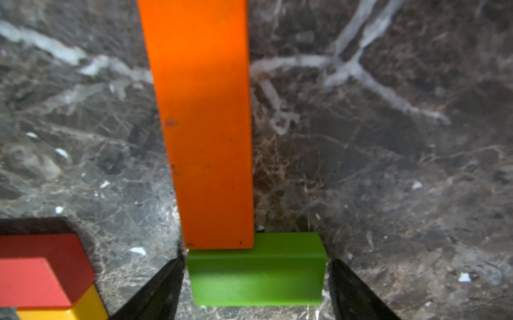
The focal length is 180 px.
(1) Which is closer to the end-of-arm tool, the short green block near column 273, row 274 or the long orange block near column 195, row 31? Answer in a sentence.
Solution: The short green block, it's closer.
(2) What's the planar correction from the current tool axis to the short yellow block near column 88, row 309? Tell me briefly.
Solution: Roughly 3.6 in left and 0.9 in down.
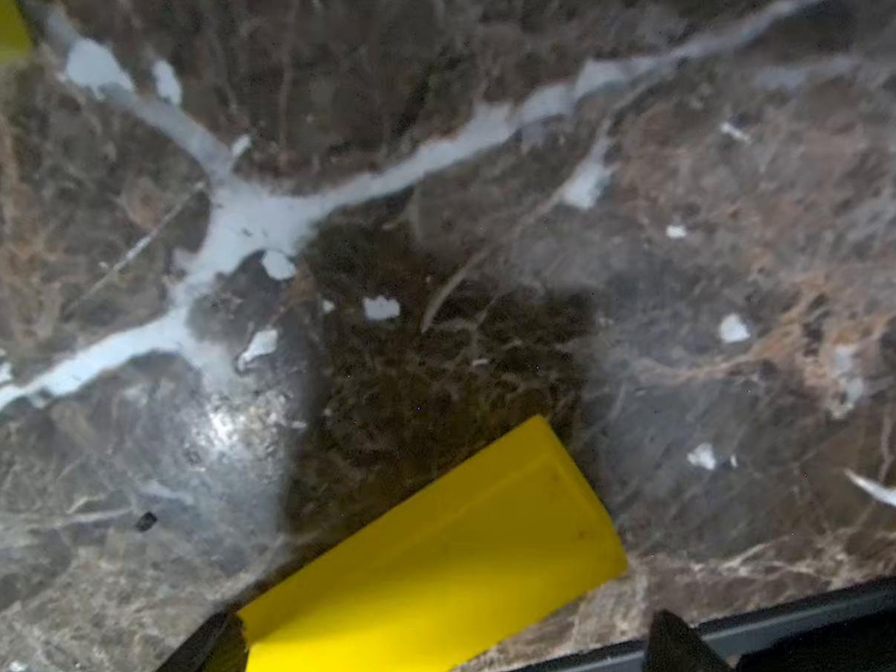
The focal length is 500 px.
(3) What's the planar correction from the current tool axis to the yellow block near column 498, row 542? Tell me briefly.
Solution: Roughly 0.4 in right and 0.5 in up.
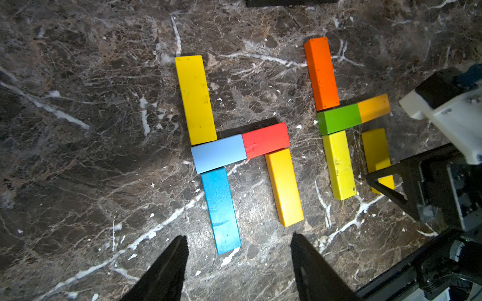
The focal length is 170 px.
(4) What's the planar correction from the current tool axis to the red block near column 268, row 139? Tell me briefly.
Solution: Roughly 1.5 in right and 0.0 in up.
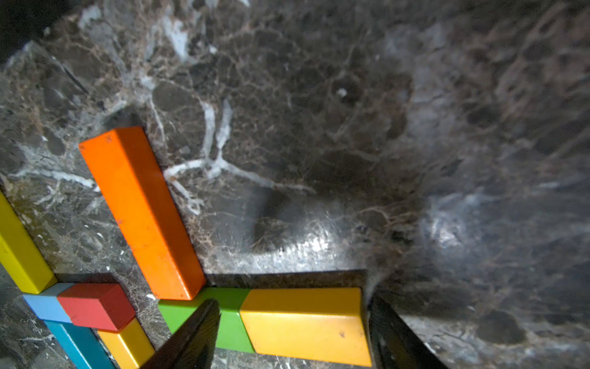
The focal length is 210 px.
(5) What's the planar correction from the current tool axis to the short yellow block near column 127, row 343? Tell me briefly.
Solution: Roughly 5.1 in left and 3.4 in down.
